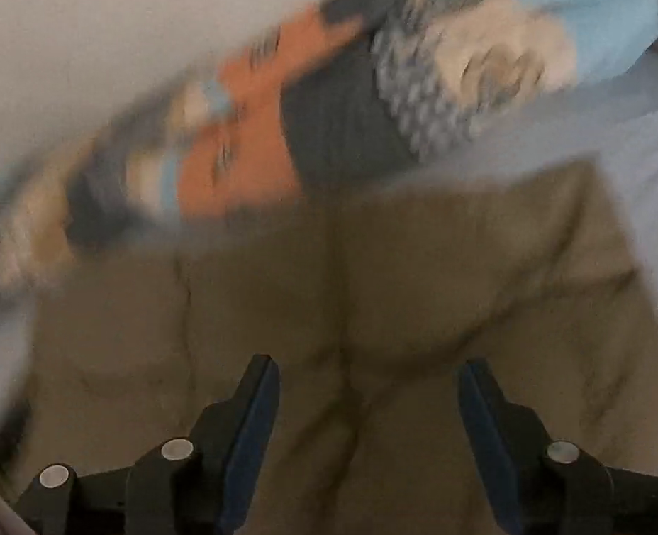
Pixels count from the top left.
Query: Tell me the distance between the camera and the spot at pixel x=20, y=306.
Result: Approx. 72.5 centimeters
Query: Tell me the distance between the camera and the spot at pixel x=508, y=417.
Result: Approx. 8.4 centimeters
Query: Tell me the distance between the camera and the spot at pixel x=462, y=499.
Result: Approx. 14.3 centimeters
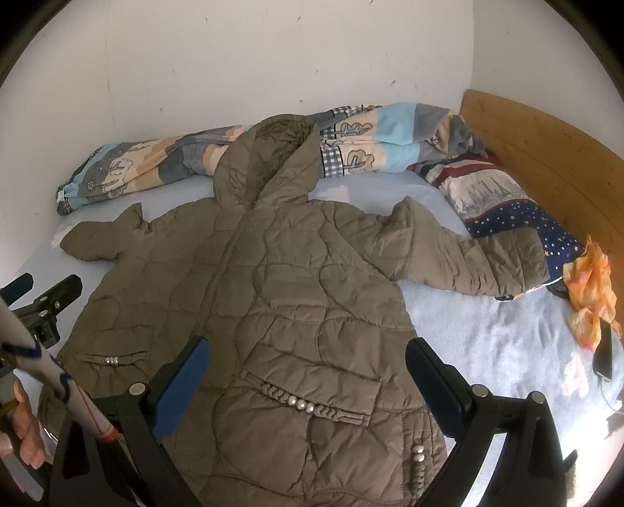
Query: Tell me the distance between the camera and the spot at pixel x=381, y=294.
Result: Approx. 30.4 centimeters
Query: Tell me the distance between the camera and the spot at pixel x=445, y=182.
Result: Approx. 60.8 centimeters
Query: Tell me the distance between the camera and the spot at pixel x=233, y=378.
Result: Approx. 21.7 centimeters
